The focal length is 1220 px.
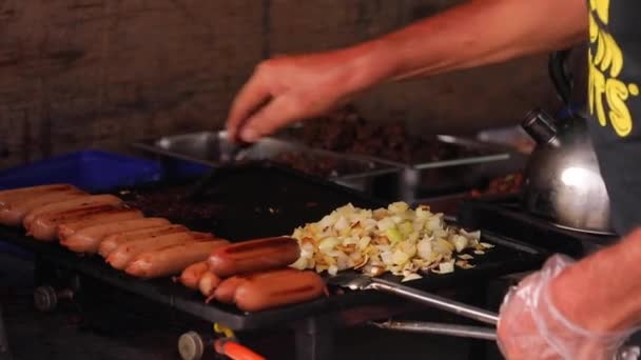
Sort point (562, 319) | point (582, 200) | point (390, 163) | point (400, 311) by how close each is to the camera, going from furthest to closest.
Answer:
point (390, 163) → point (582, 200) → point (400, 311) → point (562, 319)

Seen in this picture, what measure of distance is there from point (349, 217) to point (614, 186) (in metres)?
0.79

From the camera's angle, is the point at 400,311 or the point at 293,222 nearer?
the point at 400,311

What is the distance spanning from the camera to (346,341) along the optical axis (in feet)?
8.53

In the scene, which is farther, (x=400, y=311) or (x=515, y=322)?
(x=400, y=311)

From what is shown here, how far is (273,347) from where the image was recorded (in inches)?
104

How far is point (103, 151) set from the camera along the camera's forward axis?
14.0ft

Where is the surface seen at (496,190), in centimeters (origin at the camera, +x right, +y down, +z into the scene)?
(59, 3, 411)

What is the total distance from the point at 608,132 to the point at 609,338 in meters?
0.43

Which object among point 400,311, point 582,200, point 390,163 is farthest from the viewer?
point 390,163

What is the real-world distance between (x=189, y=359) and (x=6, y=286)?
35.4 inches

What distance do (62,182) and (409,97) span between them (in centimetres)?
172

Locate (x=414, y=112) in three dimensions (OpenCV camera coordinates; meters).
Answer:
(0.40, -0.29, 5.15)

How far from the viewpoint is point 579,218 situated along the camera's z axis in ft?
10.3

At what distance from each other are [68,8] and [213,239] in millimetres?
1571

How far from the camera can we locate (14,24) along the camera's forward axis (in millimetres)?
3963

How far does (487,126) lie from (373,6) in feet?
2.63

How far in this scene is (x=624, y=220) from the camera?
2342 mm

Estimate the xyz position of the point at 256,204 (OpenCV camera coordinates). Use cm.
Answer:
(-17, 7, 333)

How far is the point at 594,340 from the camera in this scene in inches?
82.1

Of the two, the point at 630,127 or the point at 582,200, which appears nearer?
the point at 630,127

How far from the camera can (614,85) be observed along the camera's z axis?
2260 mm

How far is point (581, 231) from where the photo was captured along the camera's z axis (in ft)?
10.3
